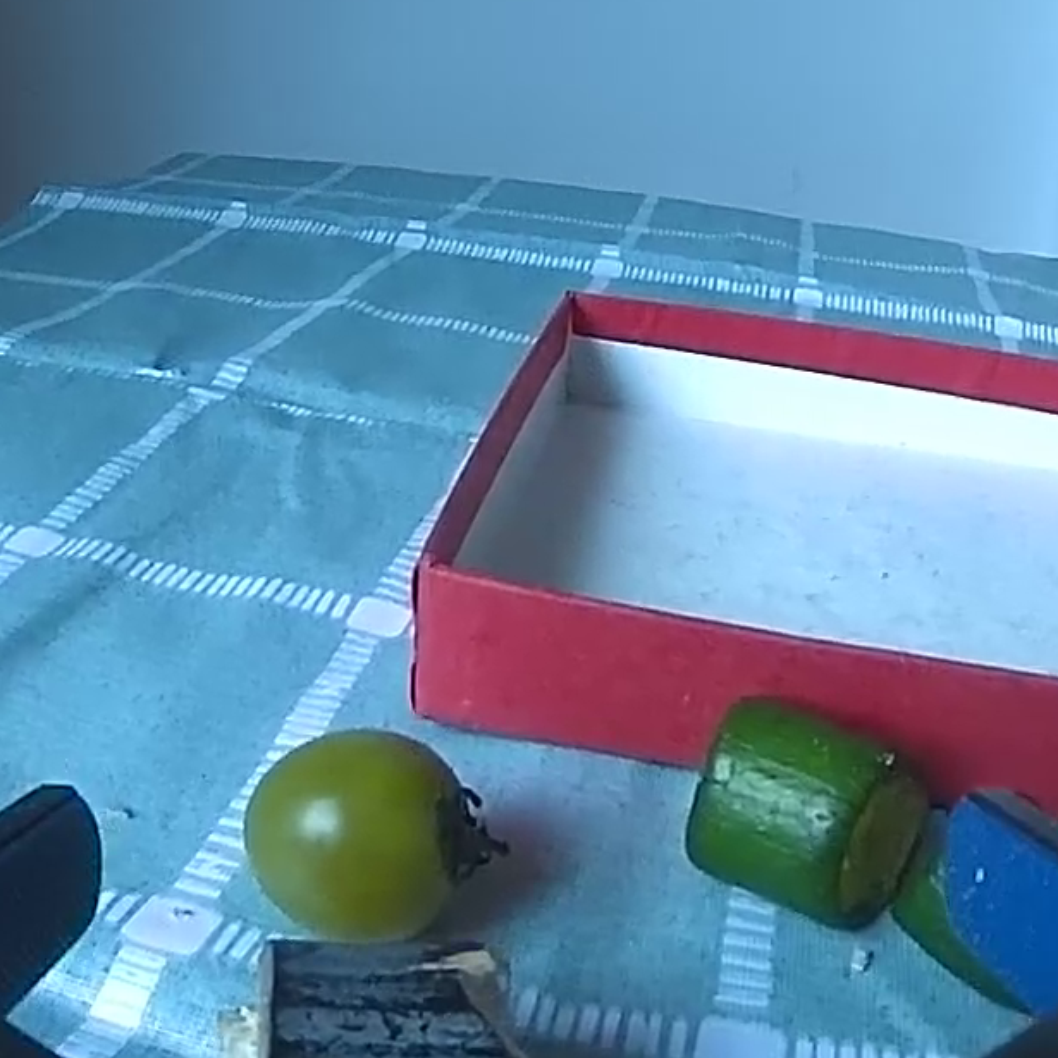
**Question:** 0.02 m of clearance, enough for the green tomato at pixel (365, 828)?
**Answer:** no

